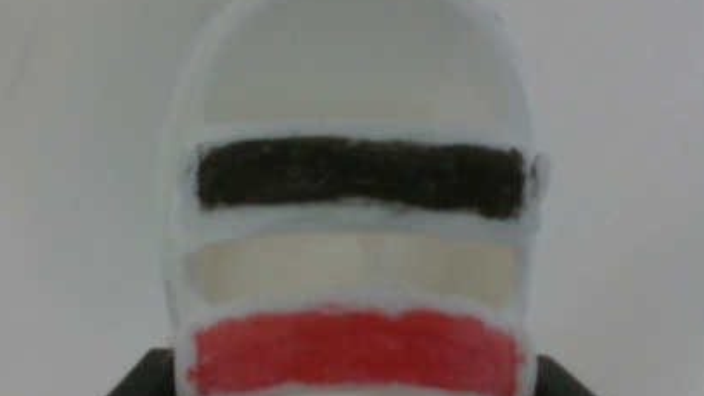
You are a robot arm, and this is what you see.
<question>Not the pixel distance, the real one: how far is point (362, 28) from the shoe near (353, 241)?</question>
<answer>0.034 metres</answer>
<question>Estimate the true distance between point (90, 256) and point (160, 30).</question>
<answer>0.064 metres</answer>
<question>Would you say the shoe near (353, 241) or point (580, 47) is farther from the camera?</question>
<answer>Point (580, 47)</answer>
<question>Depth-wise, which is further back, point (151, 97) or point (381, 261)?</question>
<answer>Point (151, 97)</answer>
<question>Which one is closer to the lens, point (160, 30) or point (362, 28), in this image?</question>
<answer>Point (362, 28)</answer>
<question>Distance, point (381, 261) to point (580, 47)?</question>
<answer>0.112 metres</answer>
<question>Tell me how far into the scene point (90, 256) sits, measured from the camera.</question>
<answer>0.210 metres</answer>
